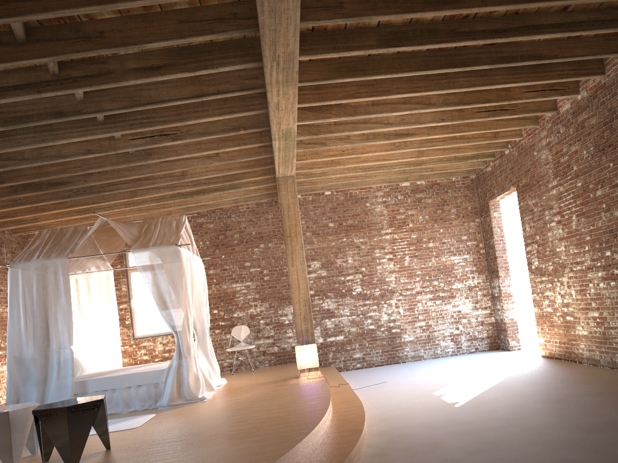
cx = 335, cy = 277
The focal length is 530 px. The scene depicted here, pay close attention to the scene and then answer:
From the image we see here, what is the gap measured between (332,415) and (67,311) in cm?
382

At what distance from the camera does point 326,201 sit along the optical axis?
11.0 metres

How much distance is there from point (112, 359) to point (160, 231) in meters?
2.56

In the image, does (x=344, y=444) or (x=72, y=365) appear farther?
(x=72, y=365)

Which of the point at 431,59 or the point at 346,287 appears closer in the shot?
the point at 431,59

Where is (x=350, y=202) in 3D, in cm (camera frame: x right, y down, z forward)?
(30, -156, 1100)

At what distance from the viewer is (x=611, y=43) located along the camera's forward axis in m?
5.94

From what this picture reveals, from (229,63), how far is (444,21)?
2.11 m

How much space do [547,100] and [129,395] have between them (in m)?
7.10

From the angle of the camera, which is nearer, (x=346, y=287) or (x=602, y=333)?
(x=602, y=333)

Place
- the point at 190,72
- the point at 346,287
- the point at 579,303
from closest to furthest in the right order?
the point at 190,72
the point at 579,303
the point at 346,287

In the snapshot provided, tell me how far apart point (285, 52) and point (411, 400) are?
4409 mm

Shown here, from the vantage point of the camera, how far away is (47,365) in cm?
695

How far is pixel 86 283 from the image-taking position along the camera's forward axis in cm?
880

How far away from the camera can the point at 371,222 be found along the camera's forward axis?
36.1 ft

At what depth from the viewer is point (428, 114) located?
7536 mm

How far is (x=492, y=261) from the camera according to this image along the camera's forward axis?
35.5 ft

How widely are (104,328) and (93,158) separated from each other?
2.99 meters

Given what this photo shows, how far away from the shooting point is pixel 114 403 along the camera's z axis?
22.7ft

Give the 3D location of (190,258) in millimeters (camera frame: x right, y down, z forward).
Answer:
(-2141, -283, 7849)

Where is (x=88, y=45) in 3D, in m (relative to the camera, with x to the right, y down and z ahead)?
(-2.00, -1.87, 4.29)

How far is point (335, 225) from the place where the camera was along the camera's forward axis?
10948 millimetres

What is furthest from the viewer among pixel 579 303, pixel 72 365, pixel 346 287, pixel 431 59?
pixel 346 287
